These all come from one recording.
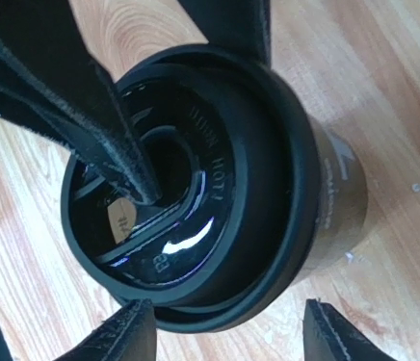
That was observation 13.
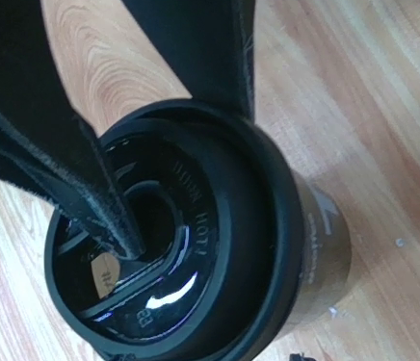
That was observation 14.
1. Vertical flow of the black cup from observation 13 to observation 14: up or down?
down
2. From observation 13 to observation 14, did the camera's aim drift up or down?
up
